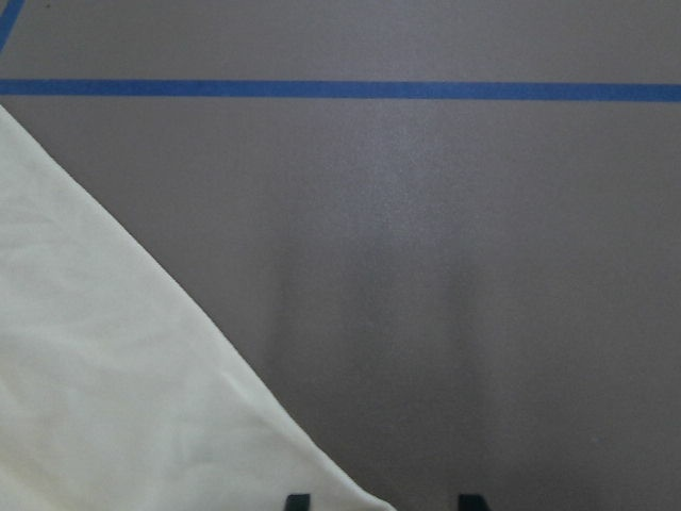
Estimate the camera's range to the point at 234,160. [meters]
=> 0.224 m
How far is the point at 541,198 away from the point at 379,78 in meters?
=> 0.095 m
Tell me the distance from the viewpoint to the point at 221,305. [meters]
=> 0.197 m
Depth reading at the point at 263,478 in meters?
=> 0.167 m
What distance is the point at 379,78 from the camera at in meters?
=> 0.237 m
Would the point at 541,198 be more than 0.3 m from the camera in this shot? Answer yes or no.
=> no
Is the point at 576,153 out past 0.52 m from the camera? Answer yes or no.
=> no
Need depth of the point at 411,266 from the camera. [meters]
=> 0.198 m
